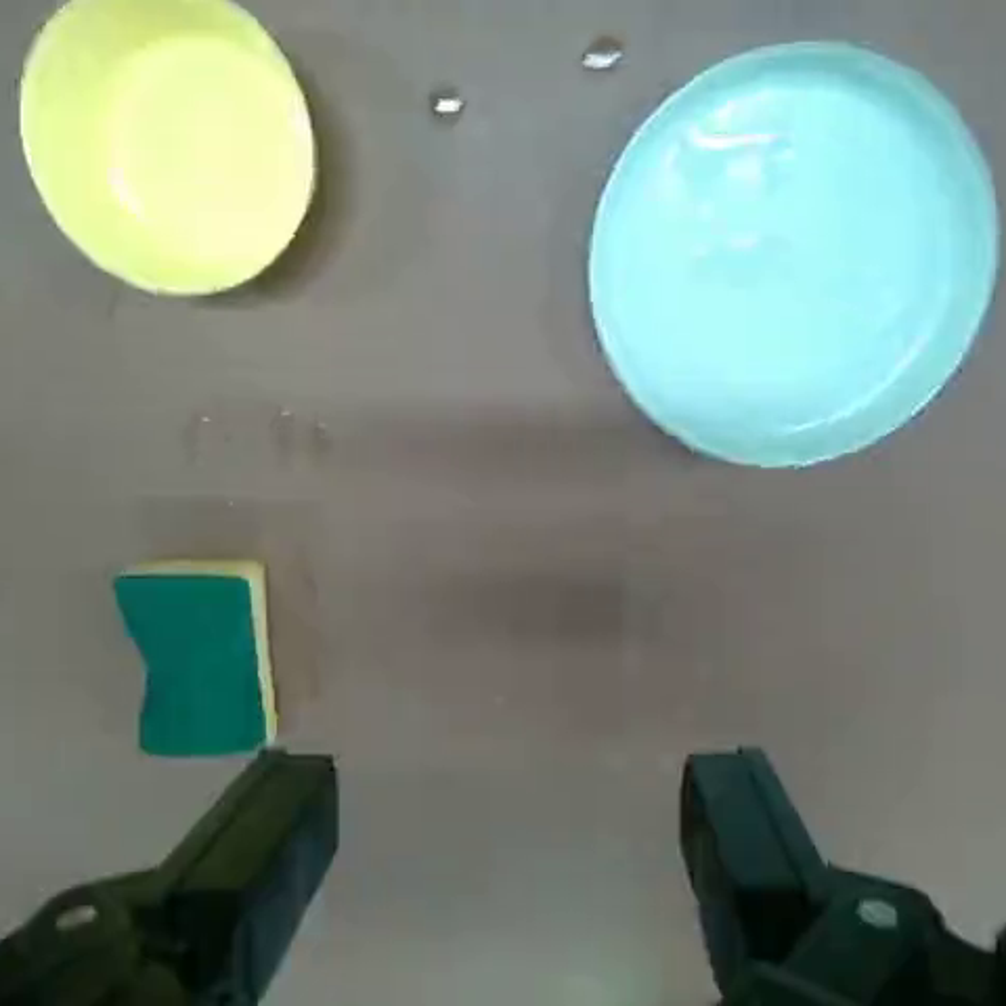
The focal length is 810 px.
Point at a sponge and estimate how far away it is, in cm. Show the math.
Location: (193, 617)
Endpoints: (188, 559), (204, 756)
Span in pixels = √((204 - 188)² + (756 - 559)²) = 198 px
Real span ≈ 10.5 cm
Distance from the camera = focal length · real span / span in pixels = 810 · 10.5 / 198 = 43.0 cm
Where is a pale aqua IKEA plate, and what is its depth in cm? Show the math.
Location: (795, 260)
Endpoints: (793, 45), (793, 464)
Span in pixels = 464 - 45 = 419 px
Real span ≈ 18.5 cm
Distance from the camera = focal length · real span / span in pixels = 810 · 18.5 / 419 = 35.8 cm
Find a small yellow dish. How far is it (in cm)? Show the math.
Location: (166, 130)
Endpoints: (24, 147), (313, 147)
Span in pixels = 313 - 24 = 289 px
Real span ≈ 11.6 cm
Distance from the camera = focal length · real span / span in pixels = 810 · 11.6 / 289 = 32.5 cm
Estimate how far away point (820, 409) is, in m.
0.399
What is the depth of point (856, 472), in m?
0.412
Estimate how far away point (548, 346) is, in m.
0.395
